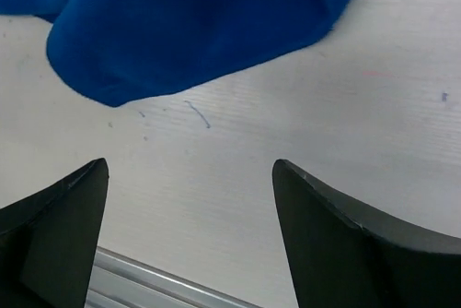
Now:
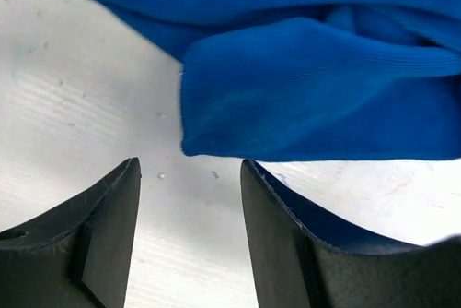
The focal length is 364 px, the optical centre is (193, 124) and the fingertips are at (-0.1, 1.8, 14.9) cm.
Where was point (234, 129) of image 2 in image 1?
[119, 76]
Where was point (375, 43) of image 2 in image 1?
out of view
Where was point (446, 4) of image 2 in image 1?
out of view
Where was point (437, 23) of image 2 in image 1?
out of view
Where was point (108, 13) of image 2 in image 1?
[45, 21]
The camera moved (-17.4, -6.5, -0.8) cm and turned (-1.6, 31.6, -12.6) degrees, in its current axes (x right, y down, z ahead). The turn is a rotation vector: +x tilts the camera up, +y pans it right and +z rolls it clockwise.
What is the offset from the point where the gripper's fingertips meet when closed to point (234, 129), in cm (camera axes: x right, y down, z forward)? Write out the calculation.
In image 1: (119, 76)
Lens distortion: small
Without the rotation = (119, 76) rotated by (1.6, -31.6, 12.6) degrees = (-126, 0)
Shift in x = -126 - 234 = -360 px
Pixels from centre = -126 - 193 = -319 px
Depth = (focal length · move right - pixels from centre · move ahead) / shift = (364 · (-17.4) - (-319) · (-0.8)) / (-360) = (-6333.6 - 255.2) / (-360) = -6588.8 / (-360) = 18.3 cm
Right of the camera = (x - centre x) · depth / focal length = (234 - 193) · 18.3 / 364 = 2.1 cm
Down from the camera = (y - centre y) · depth / focal length = (129 - 124) · 18.3 / 364 = 0.3 cm
Offset = (right, down, depth) - fingertips = (2.1, 0.3, 18.3) - (-0.1, 1.8, 14.9) = (2.2, -1.5, 3.4) cm
Is that point where the fingertips would close? no
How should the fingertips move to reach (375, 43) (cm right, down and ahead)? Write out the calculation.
In image 1: out of view, so can't triangulate
Depth by eye ≈ 14.6 cm
Right of the camera = (x - centre x) · depth / focal length = (375 - 193) · 14.6 / 364 = 7.3 cm
Down from the camera = (y - centre y) · depth / focal length = (43 - 124) · 14.6 / 364 = -3.2 cm
Offset = (right, down, depth) - fingertips = (7.3, -3.2, 14.6) - (-0.1, 1.8, 14.9) = (7.4, -5.0, -0.3) cm
Is that point where the fingertips would close? no
